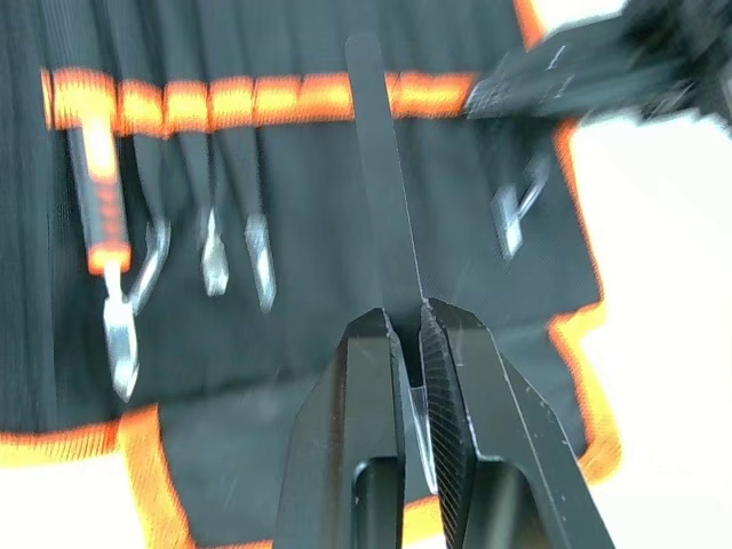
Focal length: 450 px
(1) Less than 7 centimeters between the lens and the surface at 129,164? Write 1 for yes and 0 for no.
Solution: 0
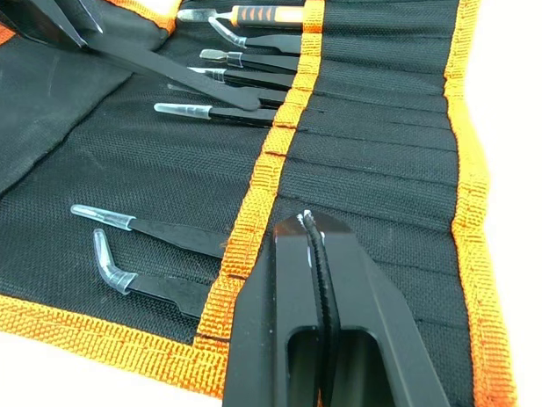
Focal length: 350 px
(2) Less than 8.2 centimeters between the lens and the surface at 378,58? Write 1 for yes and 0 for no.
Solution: 0
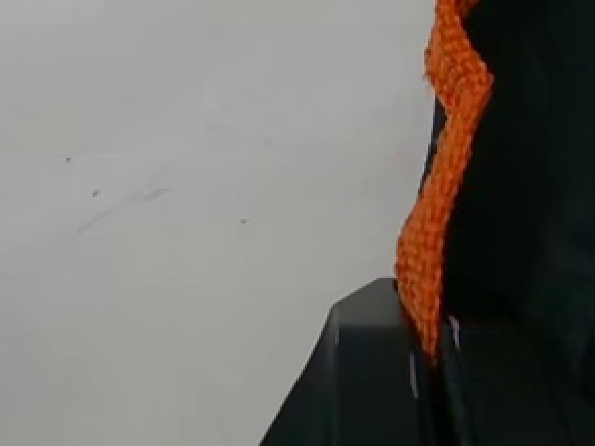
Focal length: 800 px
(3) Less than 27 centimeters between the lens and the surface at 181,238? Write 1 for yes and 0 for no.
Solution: 1
